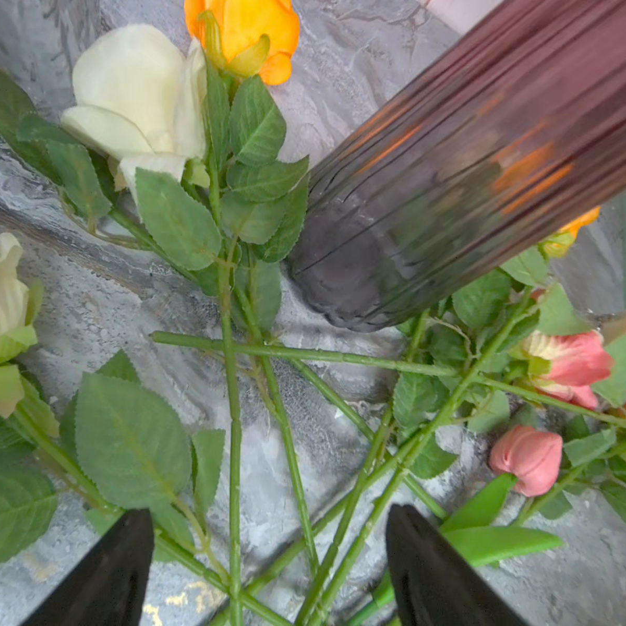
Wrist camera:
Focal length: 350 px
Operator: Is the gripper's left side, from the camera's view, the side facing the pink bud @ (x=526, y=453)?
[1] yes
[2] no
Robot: 2
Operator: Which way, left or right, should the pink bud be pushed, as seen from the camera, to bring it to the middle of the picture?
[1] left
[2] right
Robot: 1
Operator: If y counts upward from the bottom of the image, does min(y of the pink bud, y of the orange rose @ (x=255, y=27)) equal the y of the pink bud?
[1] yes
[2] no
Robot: 1
